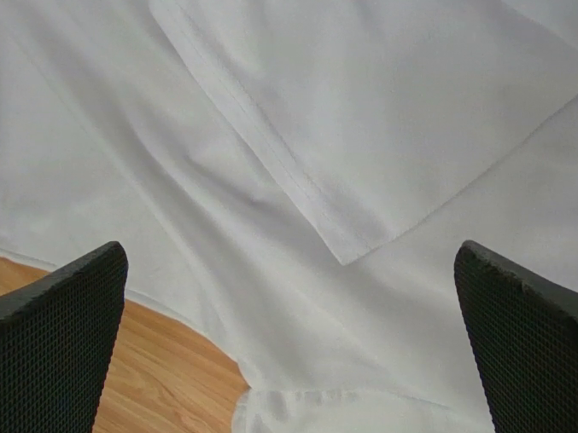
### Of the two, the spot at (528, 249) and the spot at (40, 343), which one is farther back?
spot at (528, 249)

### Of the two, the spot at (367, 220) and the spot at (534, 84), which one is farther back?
spot at (367, 220)

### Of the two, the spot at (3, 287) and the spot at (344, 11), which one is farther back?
spot at (3, 287)

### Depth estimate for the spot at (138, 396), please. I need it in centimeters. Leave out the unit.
36.2

